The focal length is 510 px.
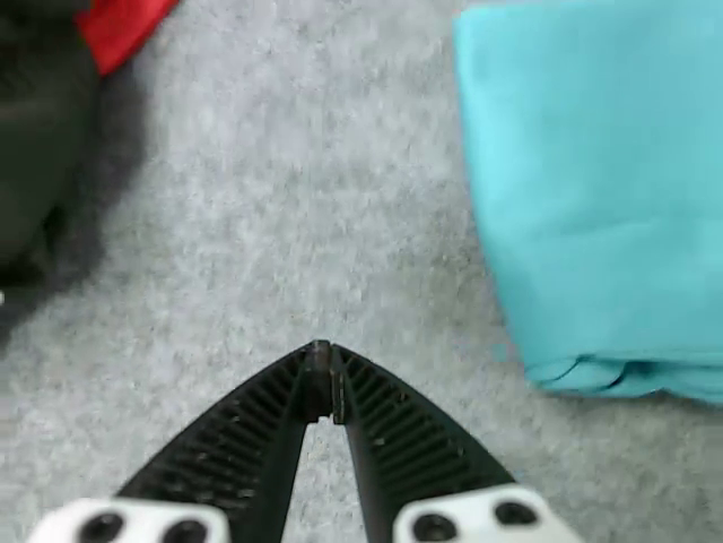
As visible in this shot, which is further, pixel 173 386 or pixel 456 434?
pixel 173 386

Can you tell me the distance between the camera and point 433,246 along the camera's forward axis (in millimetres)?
187

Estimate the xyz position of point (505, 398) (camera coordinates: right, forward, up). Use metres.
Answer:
(0.055, 0.181, -0.046)

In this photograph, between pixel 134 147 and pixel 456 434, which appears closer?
pixel 456 434

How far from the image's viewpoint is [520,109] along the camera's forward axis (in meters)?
0.180

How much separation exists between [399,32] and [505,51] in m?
0.040

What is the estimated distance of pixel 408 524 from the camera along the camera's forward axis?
73 mm

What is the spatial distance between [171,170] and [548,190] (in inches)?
5.36

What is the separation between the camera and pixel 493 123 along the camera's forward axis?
18.0 centimetres

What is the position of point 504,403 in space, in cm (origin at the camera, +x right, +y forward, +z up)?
(5.4, 18.1, -4.8)

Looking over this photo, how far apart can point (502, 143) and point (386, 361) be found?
86 millimetres

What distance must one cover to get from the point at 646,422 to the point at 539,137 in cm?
10.5

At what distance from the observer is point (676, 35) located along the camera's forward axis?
18.1 centimetres

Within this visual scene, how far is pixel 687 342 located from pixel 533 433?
0.187ft

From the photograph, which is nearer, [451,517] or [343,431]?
[451,517]

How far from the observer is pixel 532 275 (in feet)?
0.558

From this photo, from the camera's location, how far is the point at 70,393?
0.618ft

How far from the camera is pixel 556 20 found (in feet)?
0.601

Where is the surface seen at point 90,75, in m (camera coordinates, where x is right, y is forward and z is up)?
(-0.089, 0.177, 0.066)

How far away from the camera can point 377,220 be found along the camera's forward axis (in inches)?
7.42

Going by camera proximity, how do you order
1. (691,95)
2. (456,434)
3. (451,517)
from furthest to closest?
(691,95) > (456,434) > (451,517)

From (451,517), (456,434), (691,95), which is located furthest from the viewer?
(691,95)

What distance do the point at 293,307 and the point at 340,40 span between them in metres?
0.102
